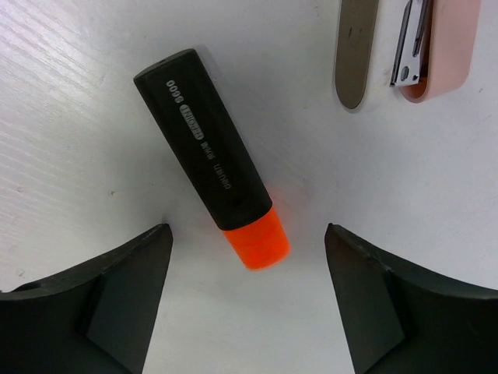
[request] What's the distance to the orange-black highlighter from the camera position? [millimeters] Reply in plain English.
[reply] 104 millimeters, roughly.
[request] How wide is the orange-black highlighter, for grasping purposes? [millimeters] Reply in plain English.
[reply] Probably around 25 millimeters.
